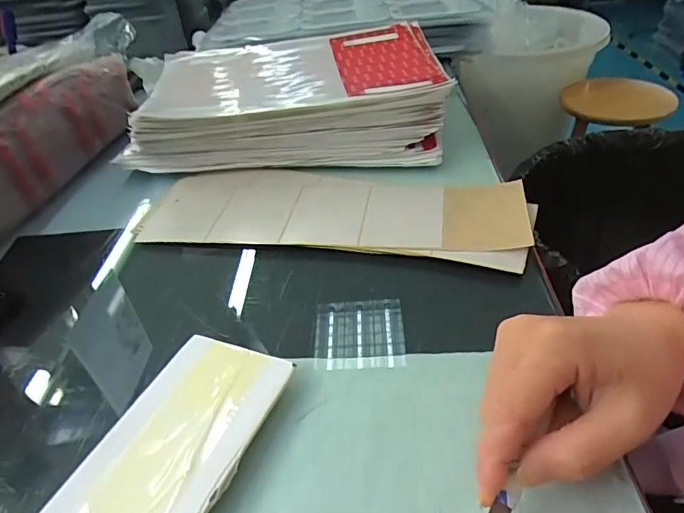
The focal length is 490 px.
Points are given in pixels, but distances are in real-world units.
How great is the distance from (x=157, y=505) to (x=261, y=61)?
0.493 m

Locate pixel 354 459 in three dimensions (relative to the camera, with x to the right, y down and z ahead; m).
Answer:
(0.007, 0.110, 0.266)

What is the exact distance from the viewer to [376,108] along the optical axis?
46.6 centimetres

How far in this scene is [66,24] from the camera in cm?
78.9

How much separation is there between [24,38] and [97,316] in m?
0.621

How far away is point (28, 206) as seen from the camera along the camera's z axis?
0.495 meters

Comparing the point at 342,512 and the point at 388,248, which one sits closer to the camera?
the point at 342,512

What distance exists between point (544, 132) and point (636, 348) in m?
1.577

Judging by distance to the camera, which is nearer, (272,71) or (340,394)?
(340,394)

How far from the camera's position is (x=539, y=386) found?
0.216 metres

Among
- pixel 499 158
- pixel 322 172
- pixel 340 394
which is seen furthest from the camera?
pixel 499 158

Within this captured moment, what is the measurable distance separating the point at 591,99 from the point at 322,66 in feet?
3.841

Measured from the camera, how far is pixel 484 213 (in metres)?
0.414

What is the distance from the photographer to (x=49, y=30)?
79.3 cm

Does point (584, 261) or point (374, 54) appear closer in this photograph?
point (374, 54)

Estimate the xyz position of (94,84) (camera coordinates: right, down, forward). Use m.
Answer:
(-0.293, -0.203, 0.579)

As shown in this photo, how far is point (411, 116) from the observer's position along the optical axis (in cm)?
47.4

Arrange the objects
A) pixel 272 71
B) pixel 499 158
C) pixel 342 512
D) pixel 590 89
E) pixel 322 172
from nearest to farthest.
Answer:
pixel 342 512 < pixel 322 172 < pixel 272 71 < pixel 590 89 < pixel 499 158

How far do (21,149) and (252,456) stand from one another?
0.407 meters

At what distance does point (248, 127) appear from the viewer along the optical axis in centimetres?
47.5

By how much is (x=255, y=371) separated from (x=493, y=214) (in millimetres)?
235

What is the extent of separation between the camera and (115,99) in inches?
23.92

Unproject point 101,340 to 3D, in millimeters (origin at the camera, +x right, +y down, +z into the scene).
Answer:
(-576, 201, 1174)
